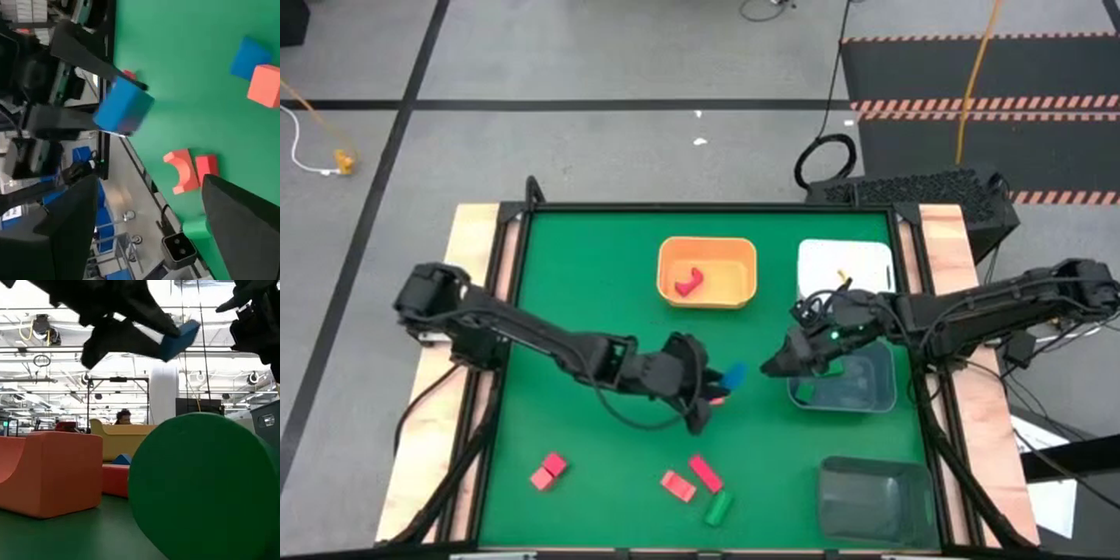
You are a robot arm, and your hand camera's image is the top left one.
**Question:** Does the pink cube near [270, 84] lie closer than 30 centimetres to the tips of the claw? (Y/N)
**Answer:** Y

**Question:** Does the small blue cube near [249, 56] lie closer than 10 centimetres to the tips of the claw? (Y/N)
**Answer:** N

